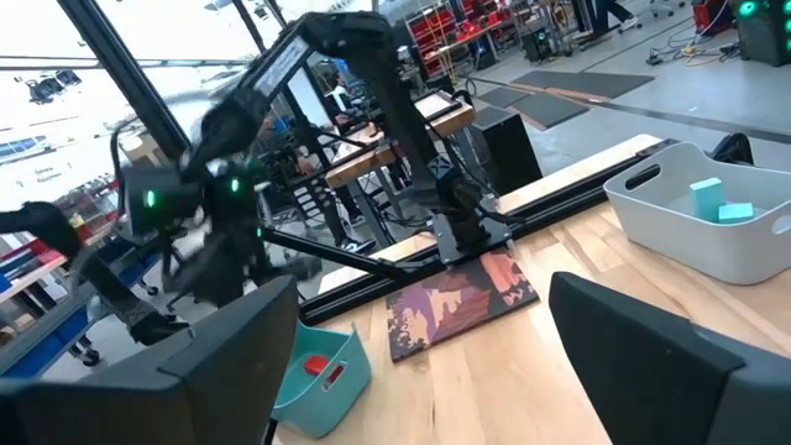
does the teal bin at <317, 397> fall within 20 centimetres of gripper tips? Nope
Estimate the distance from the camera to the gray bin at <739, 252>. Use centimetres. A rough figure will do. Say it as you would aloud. Thirty-eight centimetres
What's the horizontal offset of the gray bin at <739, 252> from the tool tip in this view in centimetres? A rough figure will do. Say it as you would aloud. Right by thirty-two centimetres
